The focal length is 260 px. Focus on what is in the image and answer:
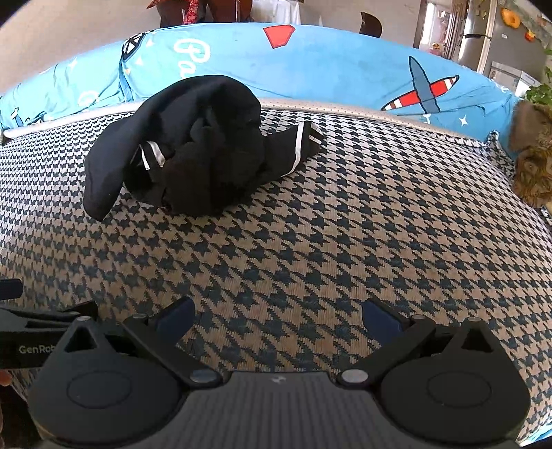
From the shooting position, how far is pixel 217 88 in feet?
0.694

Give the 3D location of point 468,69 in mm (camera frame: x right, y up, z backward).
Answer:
(410, 365, -344)

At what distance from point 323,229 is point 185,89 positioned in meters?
0.190

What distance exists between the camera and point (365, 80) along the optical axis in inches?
15.68

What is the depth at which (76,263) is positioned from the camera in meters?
0.190

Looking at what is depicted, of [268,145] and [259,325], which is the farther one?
[268,145]

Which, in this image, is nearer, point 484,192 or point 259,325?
point 259,325

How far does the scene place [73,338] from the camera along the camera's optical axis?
60 millimetres

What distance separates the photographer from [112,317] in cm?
15.9

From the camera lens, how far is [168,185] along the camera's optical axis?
200 mm

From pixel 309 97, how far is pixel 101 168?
0.377m

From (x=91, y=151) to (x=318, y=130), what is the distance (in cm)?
30.9

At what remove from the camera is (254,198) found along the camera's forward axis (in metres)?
0.259

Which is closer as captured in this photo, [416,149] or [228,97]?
[228,97]

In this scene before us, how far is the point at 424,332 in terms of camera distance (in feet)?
0.236

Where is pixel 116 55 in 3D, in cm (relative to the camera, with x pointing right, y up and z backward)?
(-35.8, 40.8, -37.2)

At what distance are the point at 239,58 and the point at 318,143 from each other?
0.852 feet
